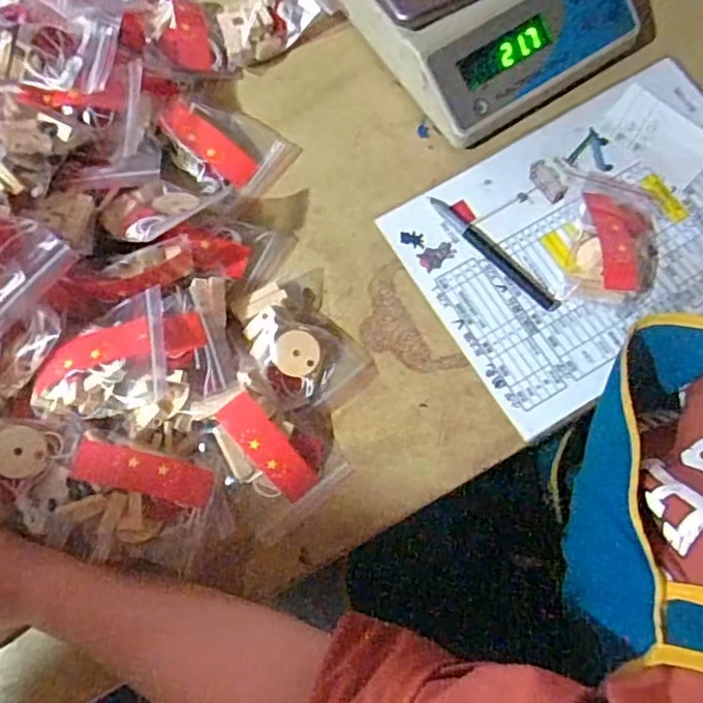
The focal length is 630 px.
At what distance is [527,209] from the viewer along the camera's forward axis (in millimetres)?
516

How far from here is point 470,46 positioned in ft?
1.658

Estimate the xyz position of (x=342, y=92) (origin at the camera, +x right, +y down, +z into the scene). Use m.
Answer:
(-0.008, -0.230, 0.560)

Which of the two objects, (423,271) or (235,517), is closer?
(235,517)

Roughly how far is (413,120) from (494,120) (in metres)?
0.070

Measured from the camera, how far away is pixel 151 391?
17.14 inches

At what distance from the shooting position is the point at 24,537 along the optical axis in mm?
413

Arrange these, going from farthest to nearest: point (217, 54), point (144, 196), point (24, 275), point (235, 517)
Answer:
point (217, 54) → point (144, 196) → point (235, 517) → point (24, 275)

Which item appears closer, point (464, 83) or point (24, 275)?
point (24, 275)

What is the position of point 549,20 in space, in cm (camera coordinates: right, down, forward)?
(16.2, -27.2, 51.7)

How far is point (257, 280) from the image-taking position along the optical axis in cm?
50.0

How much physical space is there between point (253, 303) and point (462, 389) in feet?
0.563

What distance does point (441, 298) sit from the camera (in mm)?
496

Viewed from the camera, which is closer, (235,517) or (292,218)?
(235,517)

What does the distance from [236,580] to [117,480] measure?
10.6cm

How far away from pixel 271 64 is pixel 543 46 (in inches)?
9.23

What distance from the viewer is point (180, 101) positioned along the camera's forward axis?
1.738ft

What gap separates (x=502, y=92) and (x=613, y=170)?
0.112 metres

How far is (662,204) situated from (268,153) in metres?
0.324

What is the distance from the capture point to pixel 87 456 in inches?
16.07

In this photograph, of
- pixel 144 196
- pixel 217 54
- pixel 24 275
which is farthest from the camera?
pixel 217 54

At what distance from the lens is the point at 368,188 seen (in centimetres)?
52.6

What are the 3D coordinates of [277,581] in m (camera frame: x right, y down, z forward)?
(-0.051, 0.160, 0.437)
